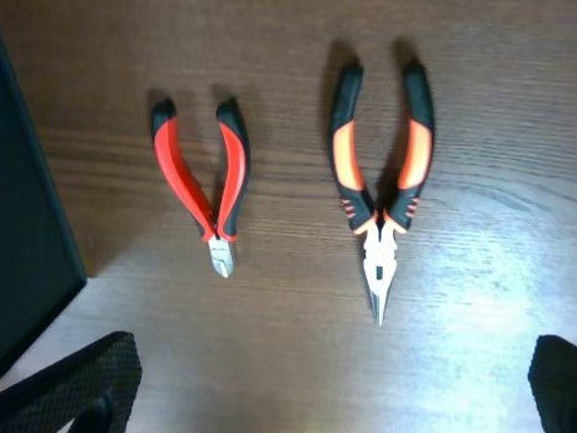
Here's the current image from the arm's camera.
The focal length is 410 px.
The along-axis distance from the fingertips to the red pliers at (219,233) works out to 14 cm.
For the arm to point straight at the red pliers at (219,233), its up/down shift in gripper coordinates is 4 cm down.
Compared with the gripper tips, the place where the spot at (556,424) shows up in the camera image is lower.
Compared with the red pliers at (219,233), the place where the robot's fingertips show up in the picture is lower.
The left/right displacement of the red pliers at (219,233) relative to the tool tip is 7 cm left.
